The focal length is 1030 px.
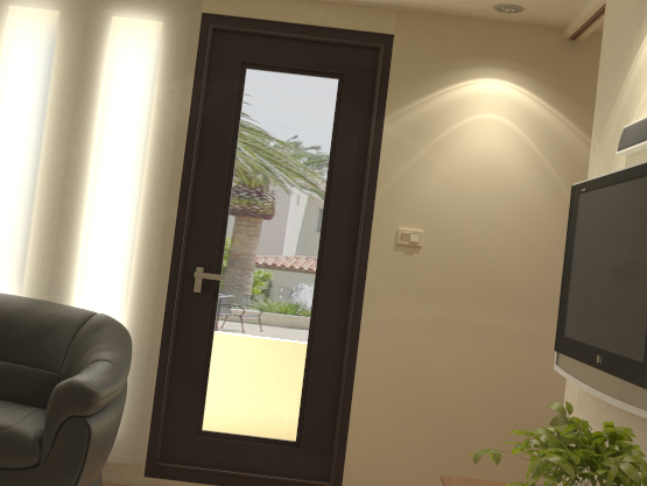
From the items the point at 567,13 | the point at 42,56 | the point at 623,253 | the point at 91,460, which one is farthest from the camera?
the point at 42,56

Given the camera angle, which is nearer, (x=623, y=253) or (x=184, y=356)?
(x=623, y=253)

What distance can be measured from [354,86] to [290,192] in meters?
0.65

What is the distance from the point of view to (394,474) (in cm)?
532

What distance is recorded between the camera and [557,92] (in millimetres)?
5338

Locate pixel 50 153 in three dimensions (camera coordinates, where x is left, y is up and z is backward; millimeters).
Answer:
(1413, 466, -5352)

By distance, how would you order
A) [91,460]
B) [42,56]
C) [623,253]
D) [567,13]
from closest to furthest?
[623,253], [91,460], [567,13], [42,56]

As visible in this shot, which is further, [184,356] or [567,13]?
[184,356]

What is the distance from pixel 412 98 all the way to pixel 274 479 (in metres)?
2.08

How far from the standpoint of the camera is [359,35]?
5357 millimetres

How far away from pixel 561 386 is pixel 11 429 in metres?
2.70

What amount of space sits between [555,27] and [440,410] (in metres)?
2.07

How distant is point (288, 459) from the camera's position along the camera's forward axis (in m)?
5.35

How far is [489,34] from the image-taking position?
5350mm

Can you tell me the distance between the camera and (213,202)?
5.38 meters

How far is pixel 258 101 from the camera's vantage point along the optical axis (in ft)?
17.8

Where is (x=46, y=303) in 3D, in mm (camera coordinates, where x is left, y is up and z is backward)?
(1358, -295, -5084)

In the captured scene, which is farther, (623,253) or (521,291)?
(521,291)

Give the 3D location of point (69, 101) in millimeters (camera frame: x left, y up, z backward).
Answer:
(1319, 733, -5353)

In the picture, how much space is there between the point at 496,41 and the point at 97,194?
2216 millimetres

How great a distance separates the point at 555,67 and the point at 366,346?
1752 millimetres

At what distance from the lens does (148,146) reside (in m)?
5.35

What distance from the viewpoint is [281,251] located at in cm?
540
